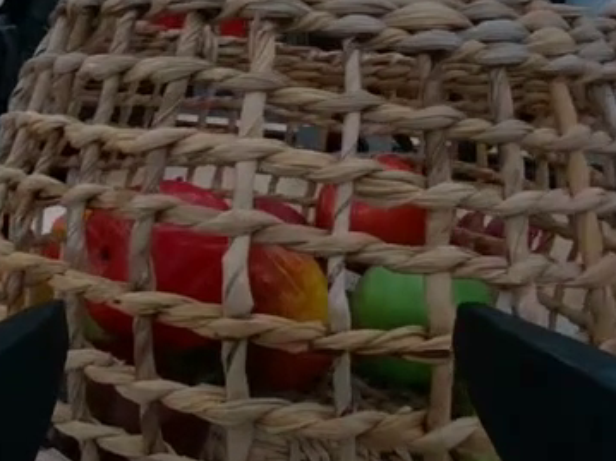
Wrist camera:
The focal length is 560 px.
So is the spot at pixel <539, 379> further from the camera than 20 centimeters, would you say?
no
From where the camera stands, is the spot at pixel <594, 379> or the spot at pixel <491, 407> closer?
The spot at pixel <594, 379> is closest.
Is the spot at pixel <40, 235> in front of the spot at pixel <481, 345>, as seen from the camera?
no
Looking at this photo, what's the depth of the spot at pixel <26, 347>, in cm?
It's roughly 8.0 centimeters from the lens.
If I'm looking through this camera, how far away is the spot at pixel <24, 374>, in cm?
Roughly 7.9 centimeters.
